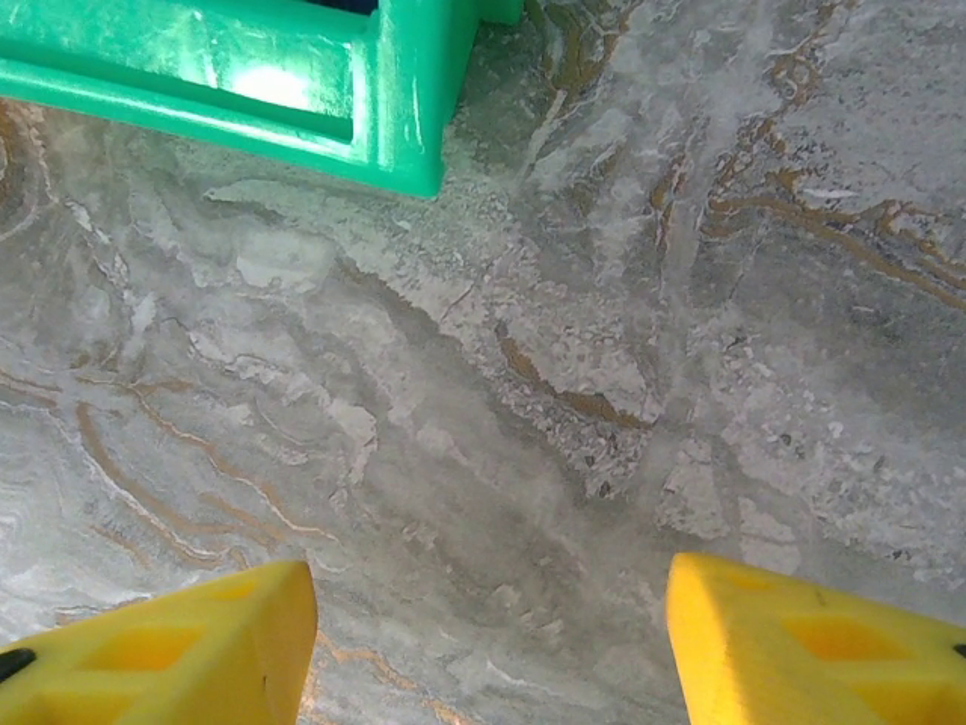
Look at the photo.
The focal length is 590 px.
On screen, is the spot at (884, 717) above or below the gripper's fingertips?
Below

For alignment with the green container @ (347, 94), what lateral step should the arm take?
Left: 0.025 metres

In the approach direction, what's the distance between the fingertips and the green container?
0.045 metres

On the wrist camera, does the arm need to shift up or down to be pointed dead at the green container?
Up

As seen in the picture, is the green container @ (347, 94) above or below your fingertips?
Above

